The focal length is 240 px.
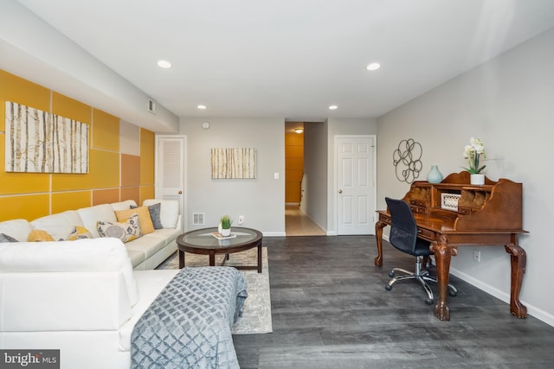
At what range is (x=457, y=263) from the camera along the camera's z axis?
2992mm

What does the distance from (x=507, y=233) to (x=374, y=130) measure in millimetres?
3314

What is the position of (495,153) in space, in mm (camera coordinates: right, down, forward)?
(2287, -326, 2508)

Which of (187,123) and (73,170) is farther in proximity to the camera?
(187,123)

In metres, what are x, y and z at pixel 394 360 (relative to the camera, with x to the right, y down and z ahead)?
(0.79, 1.19, 1.62)

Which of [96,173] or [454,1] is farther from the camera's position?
[96,173]

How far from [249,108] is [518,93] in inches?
136

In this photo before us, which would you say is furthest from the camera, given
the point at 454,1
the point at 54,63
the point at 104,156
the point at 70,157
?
the point at 104,156

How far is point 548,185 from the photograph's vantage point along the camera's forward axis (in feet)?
6.72

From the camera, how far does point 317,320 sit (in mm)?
2080

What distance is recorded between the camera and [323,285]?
274 cm

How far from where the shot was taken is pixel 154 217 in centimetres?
361

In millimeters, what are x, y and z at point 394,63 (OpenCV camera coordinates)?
(1282, -1325, 2619)

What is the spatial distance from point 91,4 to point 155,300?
7.01 feet

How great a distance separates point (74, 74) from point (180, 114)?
246 centimetres

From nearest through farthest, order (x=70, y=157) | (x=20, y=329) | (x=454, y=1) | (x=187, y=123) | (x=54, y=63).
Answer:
(x=20, y=329) → (x=454, y=1) → (x=54, y=63) → (x=70, y=157) → (x=187, y=123)

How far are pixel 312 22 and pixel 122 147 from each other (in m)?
3.43

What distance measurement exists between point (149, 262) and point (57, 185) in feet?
4.31

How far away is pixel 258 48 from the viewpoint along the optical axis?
7.60 feet

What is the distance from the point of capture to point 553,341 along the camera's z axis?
5.93 feet

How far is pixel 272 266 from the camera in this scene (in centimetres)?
330

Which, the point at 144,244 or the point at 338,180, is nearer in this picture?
the point at 144,244

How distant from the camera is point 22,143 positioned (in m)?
2.26
